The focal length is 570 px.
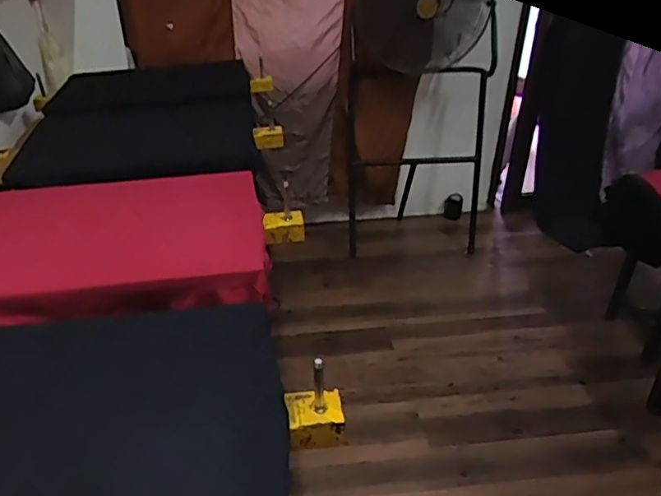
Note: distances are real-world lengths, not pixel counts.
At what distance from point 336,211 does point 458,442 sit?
3.922ft

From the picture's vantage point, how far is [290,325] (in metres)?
2.145

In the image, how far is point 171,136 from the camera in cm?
146.8

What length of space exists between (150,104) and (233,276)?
73.1 cm

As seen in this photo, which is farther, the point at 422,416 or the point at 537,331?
the point at 537,331

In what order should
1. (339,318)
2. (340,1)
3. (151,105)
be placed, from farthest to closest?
1. (339,318)
2. (340,1)
3. (151,105)

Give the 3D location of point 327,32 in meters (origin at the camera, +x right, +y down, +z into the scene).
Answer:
(-0.012, -0.741, 1.995)

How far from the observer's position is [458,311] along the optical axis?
2230 mm

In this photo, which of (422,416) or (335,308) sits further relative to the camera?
(335,308)

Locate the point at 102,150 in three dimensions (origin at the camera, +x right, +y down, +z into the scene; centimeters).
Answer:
(-61.3, -26.3, 150.9)

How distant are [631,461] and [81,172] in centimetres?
174.7

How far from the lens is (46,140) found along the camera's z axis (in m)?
1.499

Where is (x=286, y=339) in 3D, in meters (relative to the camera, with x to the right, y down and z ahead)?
(-0.167, 0.345, 2.126)

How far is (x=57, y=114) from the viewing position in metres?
1.486

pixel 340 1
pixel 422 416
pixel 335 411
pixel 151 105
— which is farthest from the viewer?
pixel 340 1

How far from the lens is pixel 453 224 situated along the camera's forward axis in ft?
8.589

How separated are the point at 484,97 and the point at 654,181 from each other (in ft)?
2.020

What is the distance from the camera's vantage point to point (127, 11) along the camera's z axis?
2091 mm

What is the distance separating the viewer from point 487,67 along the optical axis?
6.820ft

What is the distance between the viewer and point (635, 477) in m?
1.607

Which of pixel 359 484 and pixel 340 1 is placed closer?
pixel 359 484

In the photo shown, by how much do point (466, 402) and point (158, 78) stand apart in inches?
51.77

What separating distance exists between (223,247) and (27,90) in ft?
3.227
